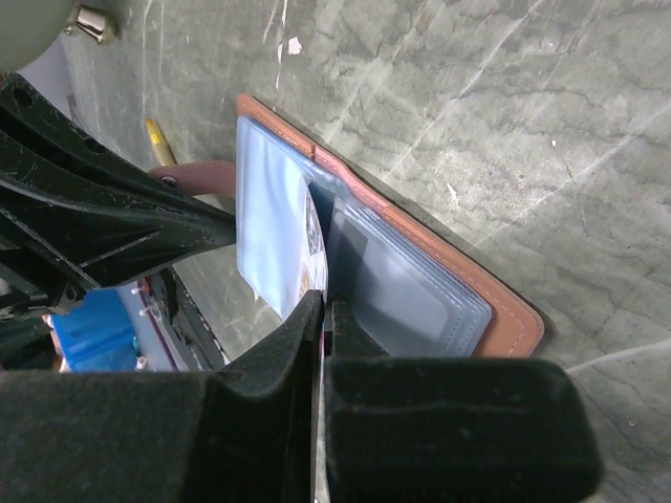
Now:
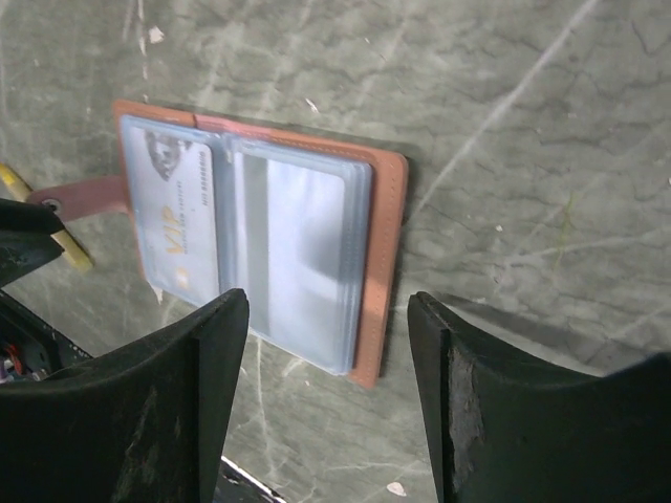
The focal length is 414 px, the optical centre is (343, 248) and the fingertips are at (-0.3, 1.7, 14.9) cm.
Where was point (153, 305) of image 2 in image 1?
[250, 299]
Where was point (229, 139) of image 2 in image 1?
[339, 189]
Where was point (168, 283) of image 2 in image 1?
[261, 292]
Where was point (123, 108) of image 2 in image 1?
[246, 106]
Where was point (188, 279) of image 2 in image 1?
[279, 298]
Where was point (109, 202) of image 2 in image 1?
[221, 187]
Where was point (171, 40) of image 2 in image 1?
[308, 57]
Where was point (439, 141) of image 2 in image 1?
[621, 316]
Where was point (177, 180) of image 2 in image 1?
[281, 201]
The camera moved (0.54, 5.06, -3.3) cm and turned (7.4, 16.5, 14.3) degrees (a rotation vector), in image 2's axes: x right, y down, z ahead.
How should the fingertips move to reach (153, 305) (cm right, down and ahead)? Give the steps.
In image 1: (250, 299)
Lens distortion: small
With the camera's turn undone = (250, 299) rotated by (-7.4, -16.5, -14.3) degrees = (134, 404)
Disparity in y = 404 - 305 = 99 px
Pixels from centre = 404 - 248 = 156 px
Depth = (focal length · move down - pixels from centre · move ahead) / disparity = (414 · 5.06 - 156 · (-3.3)) / 99 = (2094.84 - (-514.8)) / 99 = 2609.64 / 99 = 26.4 cm
Right of the camera = (x - centre x) · depth / focal length = (153 - 343) · 26.4 / 414 = -12.1 cm
Down from the camera = (y - centre y) · depth / focal length = (305 - 248) · 26.4 / 414 = 3.6 cm
Offset = (right, down, depth) - fingertips = (-12.1, 3.6, 26.4) - (-0.3, 1.7, 14.9) = (-11.8, 1.9, 11.5) cm
Between the fingers? no
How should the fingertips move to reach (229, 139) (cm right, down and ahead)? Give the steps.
In image 1: (339, 189)
Lens distortion: small
With the camera's turn undone = (339, 189) rotated by (-7.4, -16.5, -14.3) degrees = (209, 259)
Disparity in y = 259 - 139 = 120 px
Pixels from centre = 259 - 248 = 11 px
Depth = (focal length · move down - pixels from centre · move ahead) / disparity = (414 · 5.06 - 11 · (-3.3)) / 120 = (2094.84 - (-36.3)) / 120 = 2131.14 / 120 = 17.8 cm
Right of the camera = (x - centre x) · depth / focal length = (229 - 343) · 17.8 / 414 = -4.9 cm
Down from the camera = (y - centre y) · depth / focal length = (139 - 248) · 17.8 / 414 = -4.7 cm
Offset = (right, down, depth) - fingertips = (-4.9, -4.7, 17.8) - (-0.3, 1.7, 14.9) = (-4.6, -6.4, 2.9) cm
Between the fingers? no
